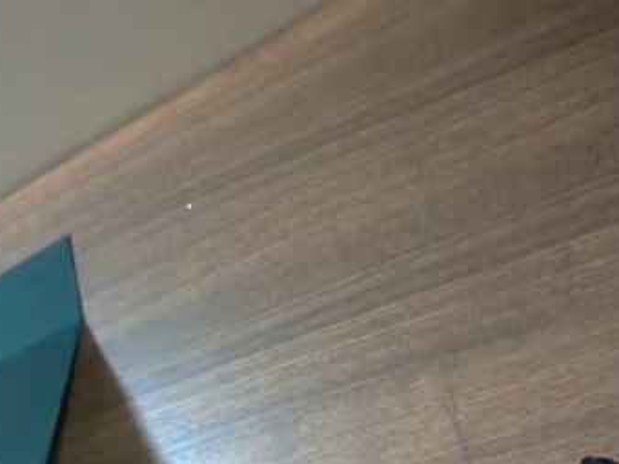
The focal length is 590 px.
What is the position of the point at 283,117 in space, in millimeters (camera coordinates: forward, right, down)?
(447, -20, -85)

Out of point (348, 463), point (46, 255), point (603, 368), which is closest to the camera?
point (603, 368)

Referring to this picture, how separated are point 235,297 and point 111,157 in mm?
185

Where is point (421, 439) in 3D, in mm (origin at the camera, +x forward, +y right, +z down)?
(331, 63, 118)

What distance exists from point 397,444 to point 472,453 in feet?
0.136

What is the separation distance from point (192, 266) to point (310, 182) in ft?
0.349

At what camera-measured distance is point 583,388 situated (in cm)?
31.0

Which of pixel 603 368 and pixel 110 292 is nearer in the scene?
pixel 603 368

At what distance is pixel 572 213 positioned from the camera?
34.4 centimetres

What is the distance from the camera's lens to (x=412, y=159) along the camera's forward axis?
15.52 inches

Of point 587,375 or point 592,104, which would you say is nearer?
point 587,375

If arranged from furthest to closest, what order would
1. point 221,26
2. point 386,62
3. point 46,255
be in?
point 46,255, point 221,26, point 386,62

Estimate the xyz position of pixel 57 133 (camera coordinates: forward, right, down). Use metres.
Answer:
(0.499, -0.214, -0.083)

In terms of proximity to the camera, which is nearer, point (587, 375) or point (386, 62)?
point (587, 375)

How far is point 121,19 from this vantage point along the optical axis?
0.425 metres

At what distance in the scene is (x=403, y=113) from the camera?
0.409 meters

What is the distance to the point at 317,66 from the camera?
451 mm

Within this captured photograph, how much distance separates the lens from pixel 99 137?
1.688 feet

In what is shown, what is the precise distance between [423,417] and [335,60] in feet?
0.859

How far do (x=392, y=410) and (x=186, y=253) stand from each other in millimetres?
191

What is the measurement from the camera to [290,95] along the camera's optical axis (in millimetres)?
451

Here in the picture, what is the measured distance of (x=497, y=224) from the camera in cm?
35.8

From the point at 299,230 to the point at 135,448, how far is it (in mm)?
189
